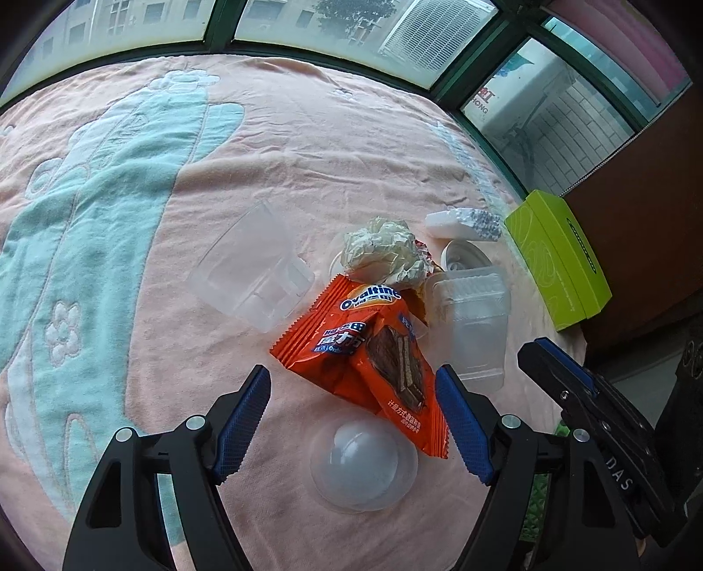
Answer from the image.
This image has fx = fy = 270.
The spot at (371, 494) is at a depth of 13.4cm.
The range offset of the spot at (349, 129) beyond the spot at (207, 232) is 13.6cm.
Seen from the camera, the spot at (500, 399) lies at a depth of 21.3cm.
